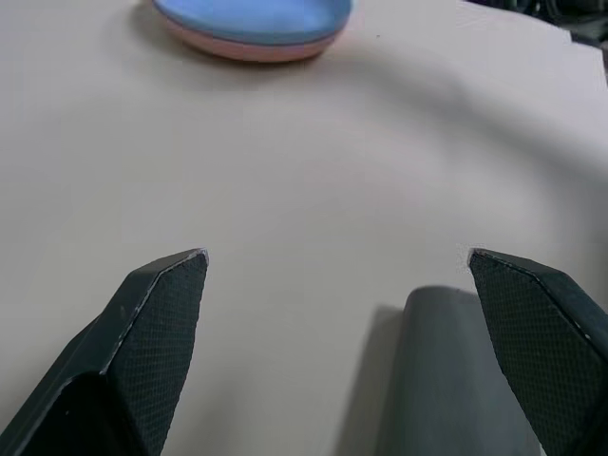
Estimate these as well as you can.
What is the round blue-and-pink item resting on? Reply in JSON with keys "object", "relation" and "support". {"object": "round blue-and-pink item", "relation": "on", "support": "pale tabletop"}
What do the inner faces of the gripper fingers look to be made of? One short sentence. They look like a dark, textured rubber or plastic.
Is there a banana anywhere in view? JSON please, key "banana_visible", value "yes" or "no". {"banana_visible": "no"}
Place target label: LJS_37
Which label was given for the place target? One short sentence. The place target label is LJS_37.
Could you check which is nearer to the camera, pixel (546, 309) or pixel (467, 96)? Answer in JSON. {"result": "pixel (546, 309)"}
